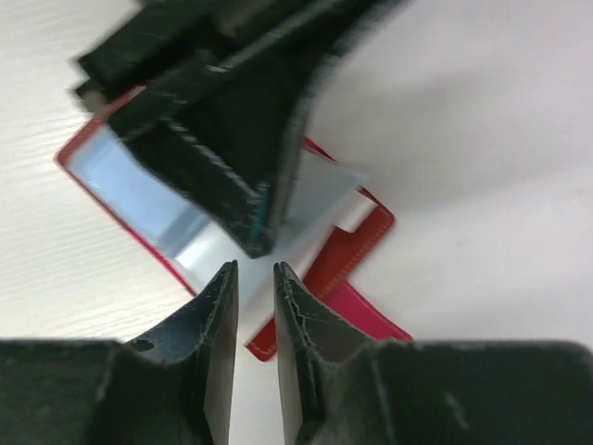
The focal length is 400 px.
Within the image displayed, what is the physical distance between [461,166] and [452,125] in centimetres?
2.4

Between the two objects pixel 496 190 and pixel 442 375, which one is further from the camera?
pixel 496 190

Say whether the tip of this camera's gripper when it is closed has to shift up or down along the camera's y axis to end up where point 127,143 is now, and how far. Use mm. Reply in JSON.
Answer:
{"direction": "up", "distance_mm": 44}

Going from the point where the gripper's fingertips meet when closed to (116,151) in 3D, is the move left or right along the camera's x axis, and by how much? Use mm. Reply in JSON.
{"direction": "left", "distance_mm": 78}

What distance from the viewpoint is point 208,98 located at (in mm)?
127

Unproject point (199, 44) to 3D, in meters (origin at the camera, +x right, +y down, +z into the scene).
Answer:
(-0.027, -0.050, 0.110)

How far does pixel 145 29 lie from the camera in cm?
10.4

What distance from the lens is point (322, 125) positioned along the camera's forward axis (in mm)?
226

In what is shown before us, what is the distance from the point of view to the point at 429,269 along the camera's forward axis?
0.754 feet

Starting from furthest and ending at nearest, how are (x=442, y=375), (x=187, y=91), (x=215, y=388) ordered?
(x=187, y=91) > (x=215, y=388) > (x=442, y=375)

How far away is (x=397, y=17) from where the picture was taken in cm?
23.5

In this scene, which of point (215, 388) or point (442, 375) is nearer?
point (442, 375)

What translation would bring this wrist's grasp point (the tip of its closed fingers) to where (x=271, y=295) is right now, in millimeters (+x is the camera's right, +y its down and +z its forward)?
(2, 22, 66)

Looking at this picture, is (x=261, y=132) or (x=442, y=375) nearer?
(x=442, y=375)

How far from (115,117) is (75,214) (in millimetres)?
109

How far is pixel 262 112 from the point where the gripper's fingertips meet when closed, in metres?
0.057

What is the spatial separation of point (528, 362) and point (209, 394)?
4.8cm

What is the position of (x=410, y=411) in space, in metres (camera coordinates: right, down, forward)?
(0.009, 0.014, 0.031)

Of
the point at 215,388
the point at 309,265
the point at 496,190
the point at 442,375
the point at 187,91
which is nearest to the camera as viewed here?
the point at 442,375

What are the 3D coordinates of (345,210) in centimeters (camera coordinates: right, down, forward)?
(2.6, -0.6, 22.1)

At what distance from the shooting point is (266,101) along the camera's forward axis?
0.125m

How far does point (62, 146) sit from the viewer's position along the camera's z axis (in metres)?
0.207

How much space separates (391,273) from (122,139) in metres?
0.158

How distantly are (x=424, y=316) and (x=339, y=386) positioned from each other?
0.648 ft

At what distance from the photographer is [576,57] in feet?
0.811

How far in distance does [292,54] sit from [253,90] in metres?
0.018

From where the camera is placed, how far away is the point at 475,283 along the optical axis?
23.3 centimetres
